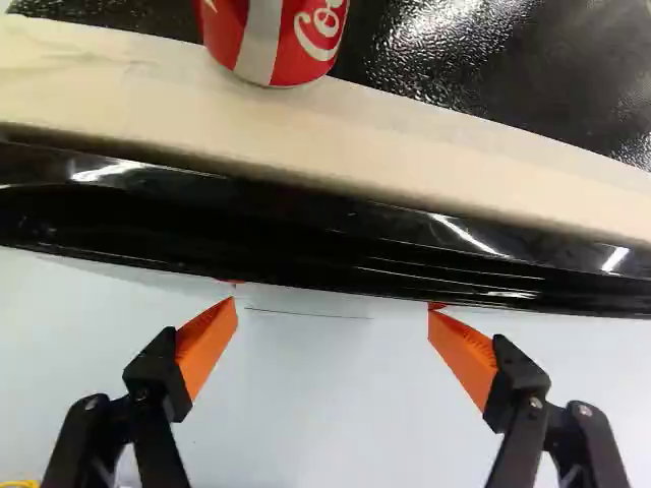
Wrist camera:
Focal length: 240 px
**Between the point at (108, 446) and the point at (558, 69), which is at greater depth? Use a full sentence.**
Checking the point at (108, 446) against the point at (558, 69), the farther from the camera turns out to be the point at (558, 69).

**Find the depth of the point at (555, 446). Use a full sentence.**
The scene depth at the point at (555, 446) is 10.0 centimetres.

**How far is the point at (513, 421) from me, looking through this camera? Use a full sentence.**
Relative to the camera, the point at (513, 421) sits at a depth of 9.4 centimetres.

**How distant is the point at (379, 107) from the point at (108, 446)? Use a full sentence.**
Taking depth into account, the point at (108, 446) and the point at (379, 107) are 19.5 centimetres apart.

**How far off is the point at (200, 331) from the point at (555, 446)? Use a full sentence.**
The 3D distance between the point at (555, 446) and the point at (200, 331) comes to 18.0 centimetres.

